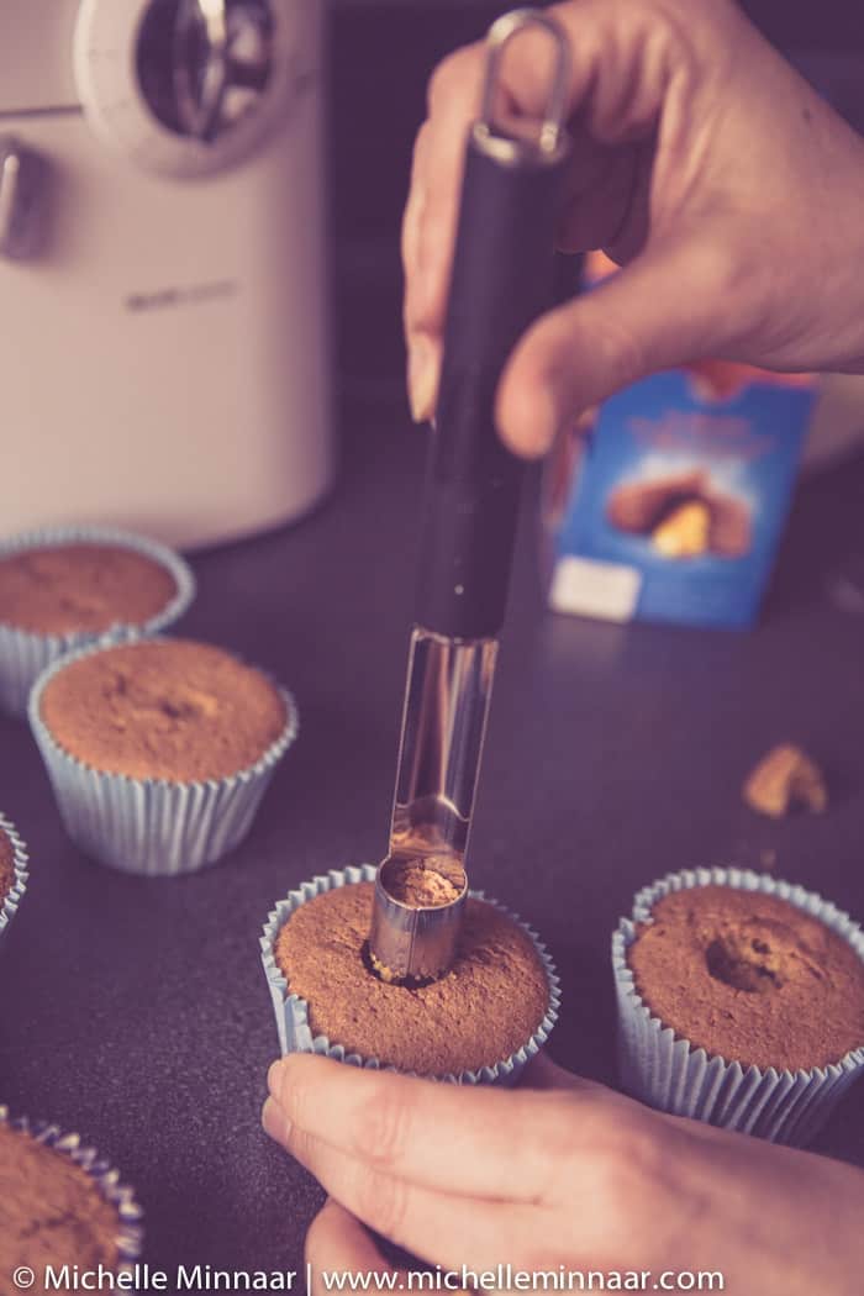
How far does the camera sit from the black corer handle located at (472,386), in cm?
Approximately 38 centimeters.
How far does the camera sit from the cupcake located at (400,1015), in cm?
Approximately 45 centimeters.
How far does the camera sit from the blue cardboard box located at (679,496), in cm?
Approximately 64 centimeters.
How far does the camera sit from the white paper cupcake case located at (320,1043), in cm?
Approximately 45 centimeters.
